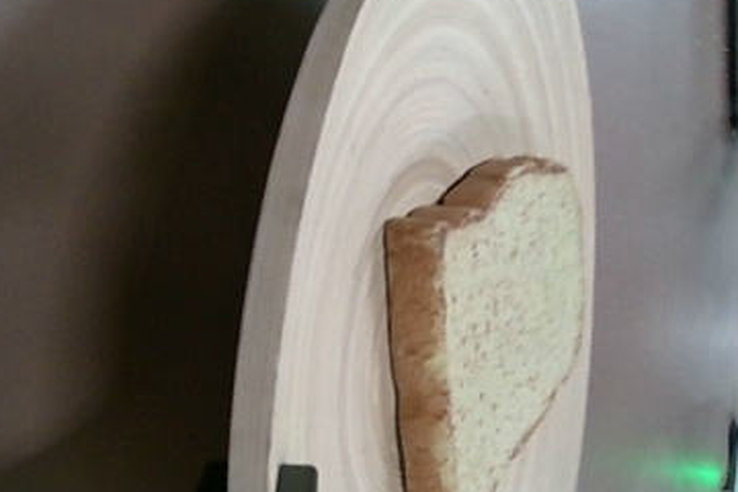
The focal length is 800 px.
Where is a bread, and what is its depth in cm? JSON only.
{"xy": [495, 335], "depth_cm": 26.9}
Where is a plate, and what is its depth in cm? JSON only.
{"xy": [433, 68], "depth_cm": 23.9}
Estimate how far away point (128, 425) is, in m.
0.196
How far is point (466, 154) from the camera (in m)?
0.273
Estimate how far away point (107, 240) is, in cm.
18.9
